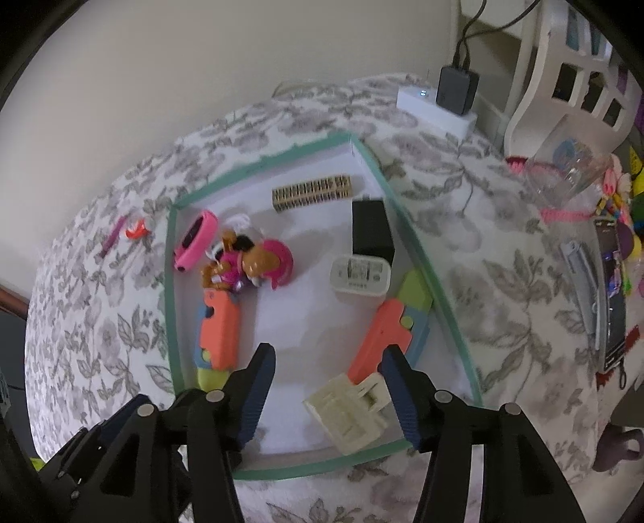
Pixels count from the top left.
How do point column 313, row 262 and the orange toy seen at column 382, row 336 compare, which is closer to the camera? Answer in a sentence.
Of point column 313, row 262 and the orange toy seen at column 382, row 336, the shallower in depth is the orange toy seen at column 382, row 336.
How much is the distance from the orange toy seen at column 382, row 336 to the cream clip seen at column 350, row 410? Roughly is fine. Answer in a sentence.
The orange toy seen at column 382, row 336 and the cream clip seen at column 350, row 410 sit about 6 cm from each other.
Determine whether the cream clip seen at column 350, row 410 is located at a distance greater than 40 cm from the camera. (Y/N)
N
